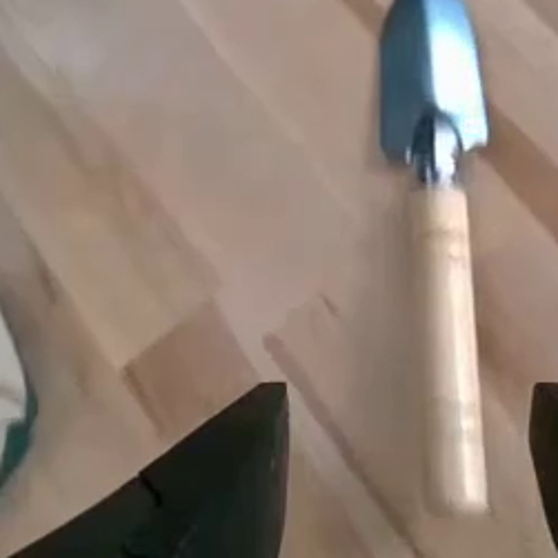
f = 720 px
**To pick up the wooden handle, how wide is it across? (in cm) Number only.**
1.5

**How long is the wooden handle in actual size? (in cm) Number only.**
9.2

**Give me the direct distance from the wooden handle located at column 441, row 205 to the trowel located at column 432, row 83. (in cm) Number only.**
4.5

